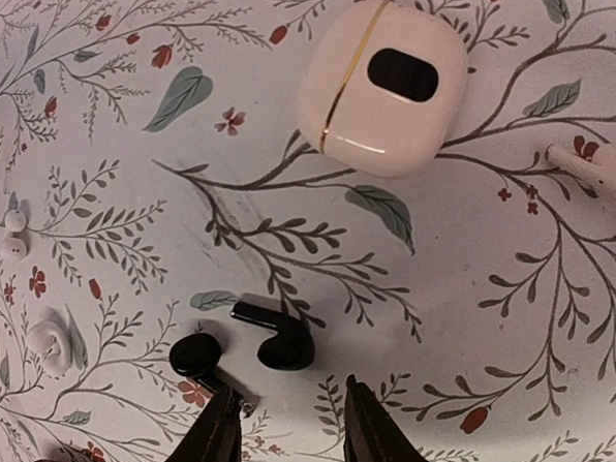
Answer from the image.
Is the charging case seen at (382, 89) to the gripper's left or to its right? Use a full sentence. To line up with the charging case seen at (382, 89), the gripper must shift right.
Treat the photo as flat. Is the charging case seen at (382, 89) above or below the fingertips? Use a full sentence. The charging case seen at (382, 89) appears above the fingertips in the photo.
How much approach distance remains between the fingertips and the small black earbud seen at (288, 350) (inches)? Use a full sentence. The approach-axis offset between the TCP and the small black earbud seen at (288, 350) is 0.5 inches.
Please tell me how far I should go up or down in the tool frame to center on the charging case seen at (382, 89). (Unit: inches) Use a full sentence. In the end effector frame, the vertical misalignment between the approach axis and the charging case seen at (382, 89) is 3.2 inches up.
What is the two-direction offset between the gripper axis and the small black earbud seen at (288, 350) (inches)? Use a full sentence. The planar move that aligns the end effector with the small black earbud seen at (288, 350) is 0.0 inches left and 0.3 inches up.
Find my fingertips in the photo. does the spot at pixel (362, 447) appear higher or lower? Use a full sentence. In the photo, the spot at pixel (362, 447) appears lower than the fingertips.
